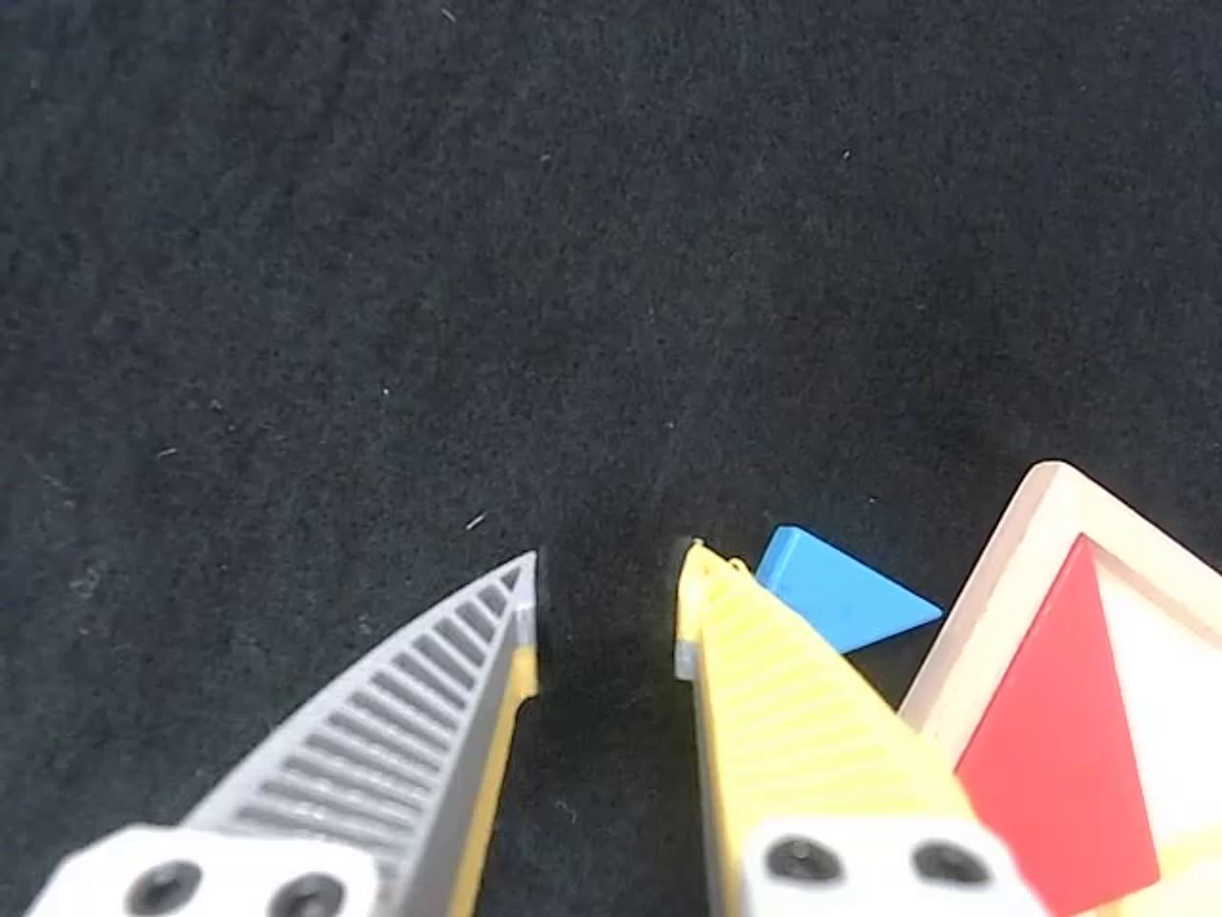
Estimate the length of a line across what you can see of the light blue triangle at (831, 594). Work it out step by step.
Actual span ≈ 2.9 cm
Edges: (764, 555), (899, 634)
Span in pixels = √((899 - 764)² + (634 - 555)²) = 156 px
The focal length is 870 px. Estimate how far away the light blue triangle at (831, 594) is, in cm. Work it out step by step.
Distance from the camera = focal length × actual span / span in pixels = 870 × 2.9 / 156 = 16.2 cm
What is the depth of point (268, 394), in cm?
14.7
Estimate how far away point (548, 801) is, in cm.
15.1
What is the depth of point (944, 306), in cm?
17.1
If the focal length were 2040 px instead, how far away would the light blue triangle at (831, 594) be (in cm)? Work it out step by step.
Distance from the camera = focal length × actual span / span in pixels = 2040 × 2.9 / 156 = 37.9 cm
